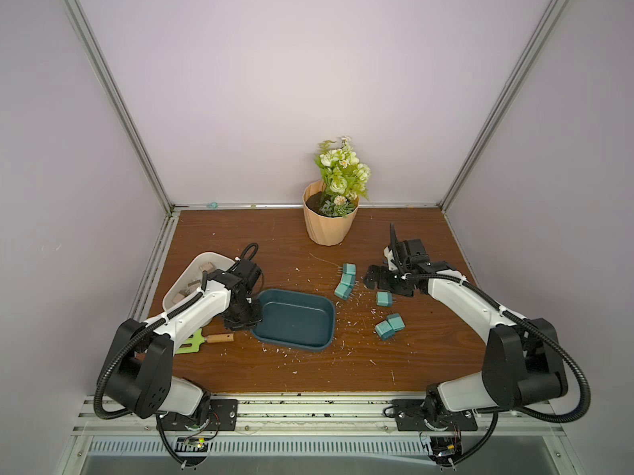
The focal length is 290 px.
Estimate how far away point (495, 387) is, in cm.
45.8
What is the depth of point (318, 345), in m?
0.796
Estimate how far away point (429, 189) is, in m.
1.198
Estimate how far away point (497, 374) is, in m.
0.450
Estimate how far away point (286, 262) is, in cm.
105.8
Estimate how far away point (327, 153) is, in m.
0.936
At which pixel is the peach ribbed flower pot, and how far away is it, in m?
(323, 229), 0.999 m
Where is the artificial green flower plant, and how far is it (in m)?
(345, 179), 0.924 m
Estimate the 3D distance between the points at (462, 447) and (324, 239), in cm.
67.7
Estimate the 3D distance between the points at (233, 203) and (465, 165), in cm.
93.6
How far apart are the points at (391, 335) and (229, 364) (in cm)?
48.5
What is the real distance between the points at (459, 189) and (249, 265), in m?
0.921
